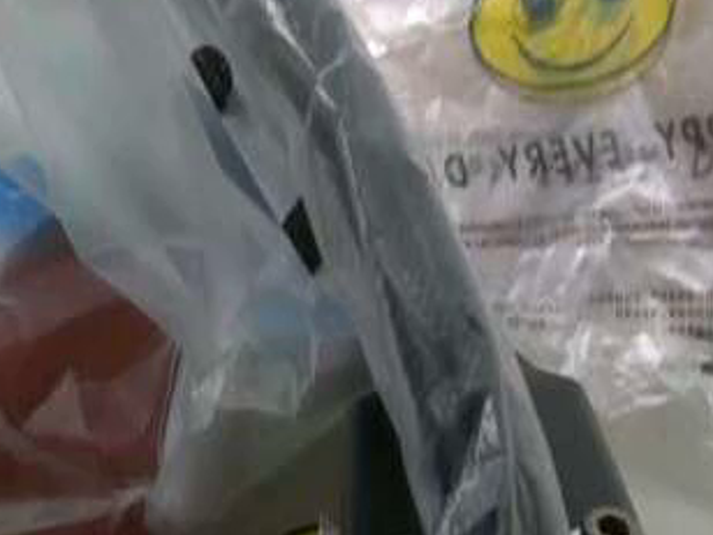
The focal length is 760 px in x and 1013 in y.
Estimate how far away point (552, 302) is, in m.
0.410
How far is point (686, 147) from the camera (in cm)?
36.2
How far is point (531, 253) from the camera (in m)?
0.412
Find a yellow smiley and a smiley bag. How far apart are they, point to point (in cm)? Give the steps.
Yellow smiley: pixel (572, 12), depth ≈ 38.7 cm
Smiley bag: pixel (651, 17), depth ≈ 36.3 cm
Offset in the image plane ≈ 3.3 cm
Depth offset = 38.7 − 36.3 = 2.4 cm
Distance = √(offset in the image plane² + depth offset²) = √(3.3² + 2.4²) = 4.1 cm
